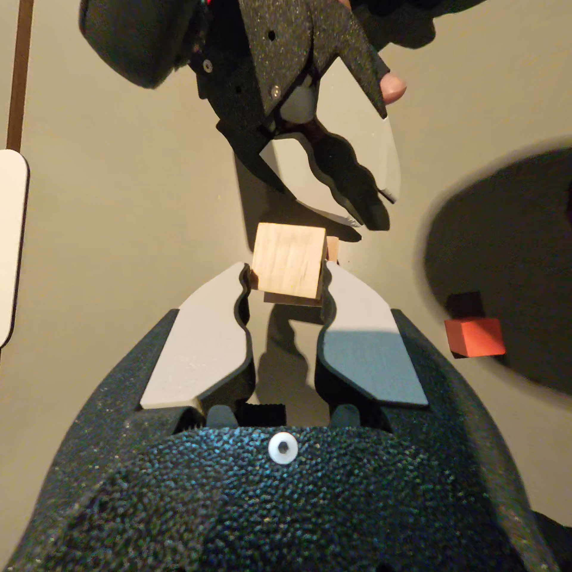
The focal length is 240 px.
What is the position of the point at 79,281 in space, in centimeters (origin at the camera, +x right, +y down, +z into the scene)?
(-21.8, -0.5, 25.3)

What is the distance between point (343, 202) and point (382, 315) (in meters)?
0.12

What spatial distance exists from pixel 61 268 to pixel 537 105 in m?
0.47

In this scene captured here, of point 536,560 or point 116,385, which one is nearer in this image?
point 536,560

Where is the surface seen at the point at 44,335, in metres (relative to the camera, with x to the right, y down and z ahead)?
(-0.257, 0.053, 0.255)

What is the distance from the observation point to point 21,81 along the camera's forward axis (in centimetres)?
28.0

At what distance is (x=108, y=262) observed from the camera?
0.25 m

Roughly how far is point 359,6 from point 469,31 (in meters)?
0.10

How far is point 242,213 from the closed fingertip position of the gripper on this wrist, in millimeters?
116

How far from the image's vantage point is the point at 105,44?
0.07m

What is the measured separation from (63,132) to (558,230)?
0.49 metres

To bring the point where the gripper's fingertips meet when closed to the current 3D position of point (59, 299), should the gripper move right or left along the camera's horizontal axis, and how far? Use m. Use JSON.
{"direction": "left", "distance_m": 0.241}

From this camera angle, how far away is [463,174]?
20.7 centimetres

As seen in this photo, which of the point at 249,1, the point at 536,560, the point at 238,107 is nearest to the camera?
the point at 536,560

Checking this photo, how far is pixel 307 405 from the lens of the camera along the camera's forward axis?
0.21 meters

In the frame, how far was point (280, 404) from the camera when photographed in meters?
0.22

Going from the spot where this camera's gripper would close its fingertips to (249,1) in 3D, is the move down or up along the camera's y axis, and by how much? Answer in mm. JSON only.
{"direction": "up", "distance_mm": 131}

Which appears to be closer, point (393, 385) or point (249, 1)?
point (393, 385)

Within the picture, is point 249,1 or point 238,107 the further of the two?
point 238,107

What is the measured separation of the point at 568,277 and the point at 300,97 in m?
0.25

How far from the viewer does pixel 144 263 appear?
244 millimetres

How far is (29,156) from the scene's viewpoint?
27.2 cm

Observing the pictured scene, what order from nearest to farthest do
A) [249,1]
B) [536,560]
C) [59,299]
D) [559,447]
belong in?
1. [536,560]
2. [249,1]
3. [559,447]
4. [59,299]

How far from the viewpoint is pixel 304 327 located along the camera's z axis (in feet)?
0.72

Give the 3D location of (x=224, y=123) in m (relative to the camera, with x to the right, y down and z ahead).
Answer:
(-0.040, -0.107, 0.157)

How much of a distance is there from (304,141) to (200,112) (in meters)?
0.15

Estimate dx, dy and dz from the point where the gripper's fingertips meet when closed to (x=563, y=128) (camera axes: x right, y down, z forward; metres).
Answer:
(0.229, -0.120, 0.054)
